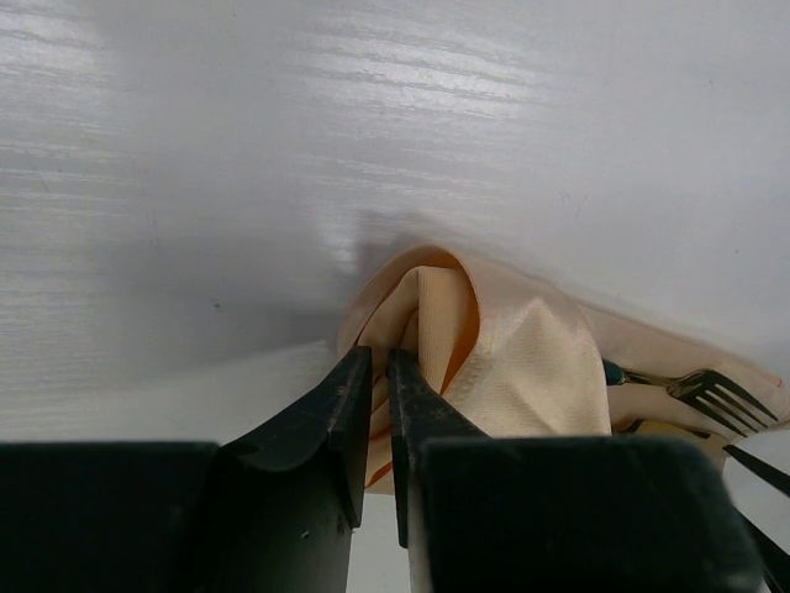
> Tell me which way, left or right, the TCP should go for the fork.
right
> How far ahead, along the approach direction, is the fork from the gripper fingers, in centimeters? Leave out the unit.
2.9
